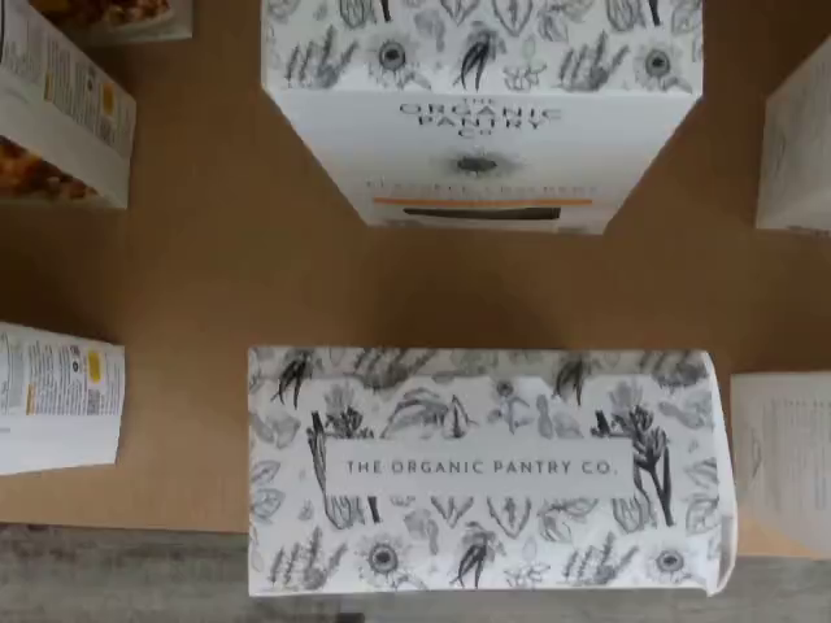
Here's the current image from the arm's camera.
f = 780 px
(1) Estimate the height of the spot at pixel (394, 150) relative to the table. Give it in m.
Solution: 0.126 m
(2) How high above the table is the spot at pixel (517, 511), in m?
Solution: 0.186 m
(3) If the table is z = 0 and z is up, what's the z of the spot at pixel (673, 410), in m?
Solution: 0.191 m
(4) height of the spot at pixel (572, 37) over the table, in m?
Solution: 0.178 m
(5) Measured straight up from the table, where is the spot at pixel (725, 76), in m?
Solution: 0.000 m
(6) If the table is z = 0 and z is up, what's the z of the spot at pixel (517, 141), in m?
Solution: 0.138 m
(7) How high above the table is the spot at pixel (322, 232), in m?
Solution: 0.000 m
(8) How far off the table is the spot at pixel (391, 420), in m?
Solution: 0.186 m
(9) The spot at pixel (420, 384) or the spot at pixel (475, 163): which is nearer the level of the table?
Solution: The spot at pixel (475, 163)
